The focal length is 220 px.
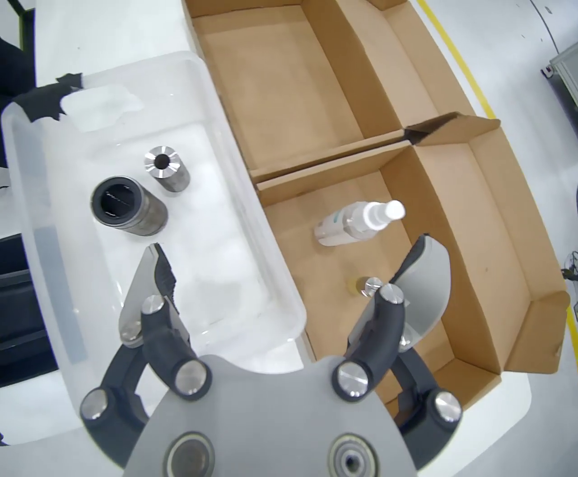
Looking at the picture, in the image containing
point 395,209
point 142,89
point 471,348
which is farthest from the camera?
point 471,348

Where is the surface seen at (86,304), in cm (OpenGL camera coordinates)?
(-23.3, -9.0, -24.3)

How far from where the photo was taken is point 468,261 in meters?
0.260

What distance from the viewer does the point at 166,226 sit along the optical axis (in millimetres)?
274

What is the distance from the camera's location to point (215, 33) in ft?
1.069

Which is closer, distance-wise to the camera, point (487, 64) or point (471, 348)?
point (471, 348)

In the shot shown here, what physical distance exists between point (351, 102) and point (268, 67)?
5.58 inches

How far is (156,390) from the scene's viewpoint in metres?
0.241

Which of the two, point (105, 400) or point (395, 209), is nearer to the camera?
point (105, 400)

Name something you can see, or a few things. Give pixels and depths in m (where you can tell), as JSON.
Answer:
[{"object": "slotted steel collet", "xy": [165, 172], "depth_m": 0.235}, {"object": "spray bottle", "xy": [356, 223], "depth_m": 0.200}, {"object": "clear bin", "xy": [275, 253]}, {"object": "dark-bored sleeve", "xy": [128, 208]}]

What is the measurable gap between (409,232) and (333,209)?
121 mm

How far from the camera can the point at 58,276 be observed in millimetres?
242

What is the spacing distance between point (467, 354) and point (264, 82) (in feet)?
1.629

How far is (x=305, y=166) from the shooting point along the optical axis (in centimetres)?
24.9

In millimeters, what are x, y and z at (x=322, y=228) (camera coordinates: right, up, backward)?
(49, 0, -271)

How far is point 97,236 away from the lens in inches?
10.12

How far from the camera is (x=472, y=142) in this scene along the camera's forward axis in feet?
1.183

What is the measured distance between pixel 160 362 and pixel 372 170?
0.330 meters
